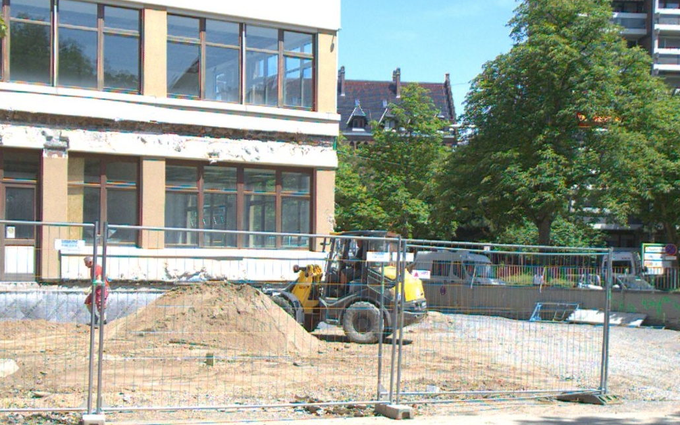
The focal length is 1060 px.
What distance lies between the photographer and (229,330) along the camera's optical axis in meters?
21.5

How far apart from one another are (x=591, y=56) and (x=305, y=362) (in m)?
27.9

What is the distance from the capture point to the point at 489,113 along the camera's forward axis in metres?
44.0

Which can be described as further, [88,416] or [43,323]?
[43,323]

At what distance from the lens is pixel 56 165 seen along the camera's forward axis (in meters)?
29.8

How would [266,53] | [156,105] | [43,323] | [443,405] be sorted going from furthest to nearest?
[266,53] > [156,105] > [43,323] > [443,405]

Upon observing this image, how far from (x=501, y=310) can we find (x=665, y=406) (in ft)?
88.4

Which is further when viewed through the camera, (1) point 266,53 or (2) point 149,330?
(1) point 266,53

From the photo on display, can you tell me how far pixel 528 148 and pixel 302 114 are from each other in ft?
42.1

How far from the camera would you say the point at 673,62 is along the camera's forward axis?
78.7 m

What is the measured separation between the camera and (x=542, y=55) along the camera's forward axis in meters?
42.9

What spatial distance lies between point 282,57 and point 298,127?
84.1 inches

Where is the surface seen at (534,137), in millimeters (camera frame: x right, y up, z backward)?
(7836, 2880, -43166)

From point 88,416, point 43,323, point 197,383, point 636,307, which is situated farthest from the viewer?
point 636,307

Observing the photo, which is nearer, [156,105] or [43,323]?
[43,323]

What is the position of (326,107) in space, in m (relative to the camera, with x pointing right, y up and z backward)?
(-0.43, 3.22, -34.38)

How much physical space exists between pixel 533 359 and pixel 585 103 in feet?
76.4

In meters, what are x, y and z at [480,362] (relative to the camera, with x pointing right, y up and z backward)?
(2.74, -2.77, -20.55)

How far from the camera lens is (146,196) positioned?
31180mm

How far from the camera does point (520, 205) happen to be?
150 feet

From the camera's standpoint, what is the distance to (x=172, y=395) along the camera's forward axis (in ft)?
43.2

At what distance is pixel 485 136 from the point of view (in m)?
48.6

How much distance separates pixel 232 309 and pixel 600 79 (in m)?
26.7
